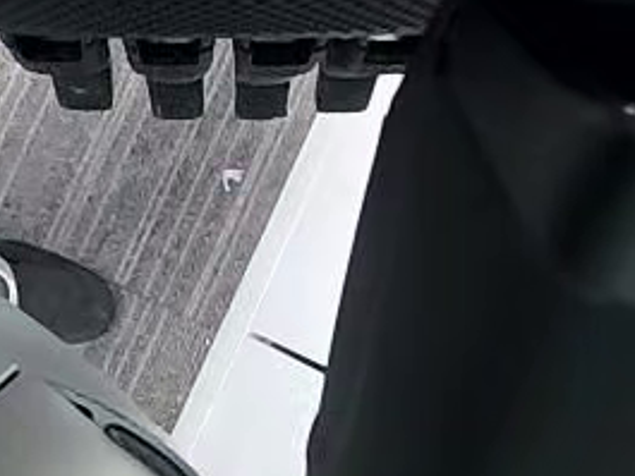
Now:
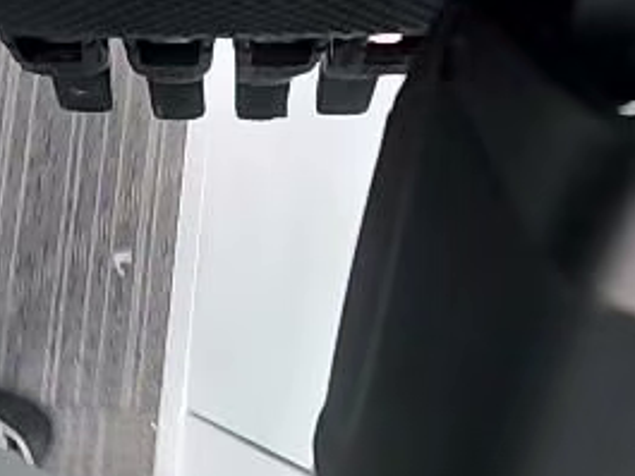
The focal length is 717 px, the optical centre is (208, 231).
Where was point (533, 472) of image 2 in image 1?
on the gripper
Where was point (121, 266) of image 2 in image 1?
[228, 182]
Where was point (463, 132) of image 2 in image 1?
on the gripper
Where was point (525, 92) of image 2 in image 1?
on the gripper
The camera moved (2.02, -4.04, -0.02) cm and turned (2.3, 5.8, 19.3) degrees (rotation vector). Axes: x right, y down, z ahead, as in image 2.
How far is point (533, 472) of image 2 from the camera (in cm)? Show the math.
Same point in image 1: it moves with the camera, so can't triangulate
Depth: about 4.4 cm
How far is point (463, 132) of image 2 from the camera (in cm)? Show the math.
Same point in image 1: it moves with the camera, so can't triangulate
Depth: about 4.8 cm
